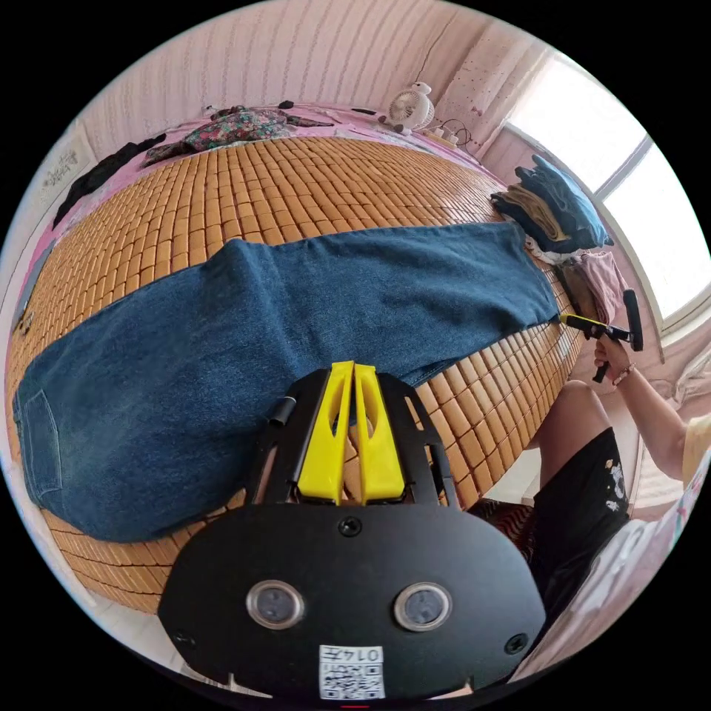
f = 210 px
Estimate depth: the spot at (279, 190).
Answer:
Estimated at 0.264 meters.
What distance separates the blue jeans @ (296, 311) from the spot at (494, 456)? It may not be in the frame, in which case answer "skip".
Answer:
Roughly 0.275 meters.
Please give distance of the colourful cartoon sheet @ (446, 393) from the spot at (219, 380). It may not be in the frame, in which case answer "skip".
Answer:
skip
